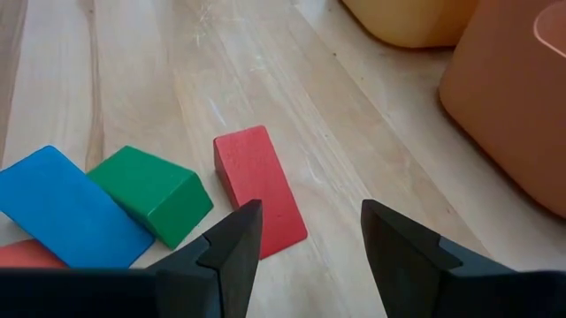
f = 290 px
How wide does the hand have to open to take the green block @ (156, 189)?
2.9 cm.
How far is the red block @ (250, 172) from me, looking through this camera?
14.7 cm.
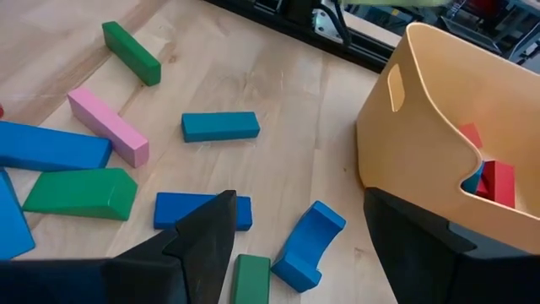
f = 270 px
How far is the red block @ (498, 174) from me, looking through this camera?
29.7 cm.
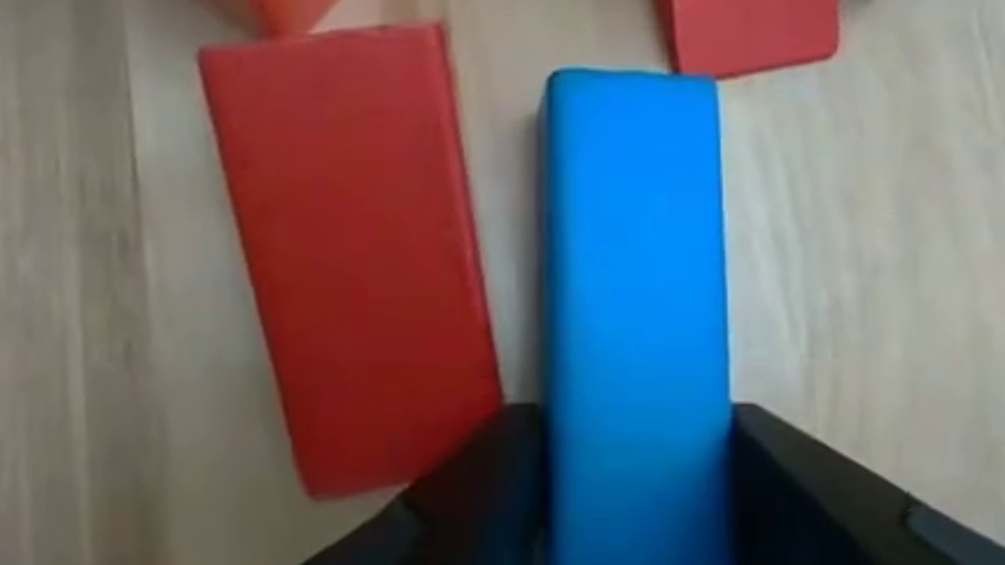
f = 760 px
How far is the slim blue bar @ (633, 183) from me, looking through this camera?
9.5 cm.
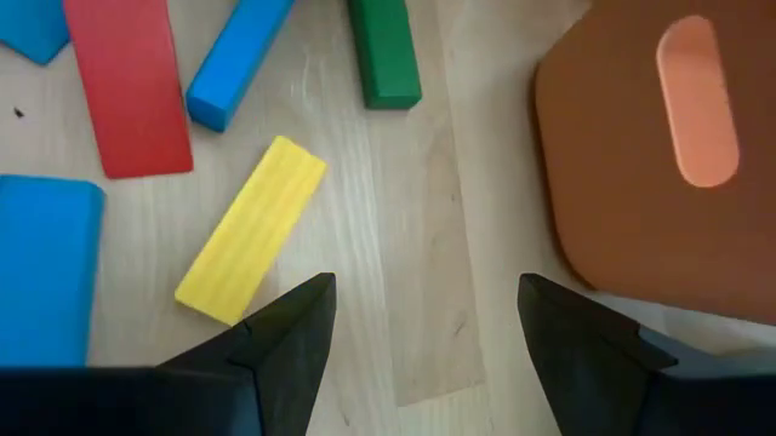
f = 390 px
How far is the blue bar @ (233, 61) from me, looking through this camera?
14.2 cm.
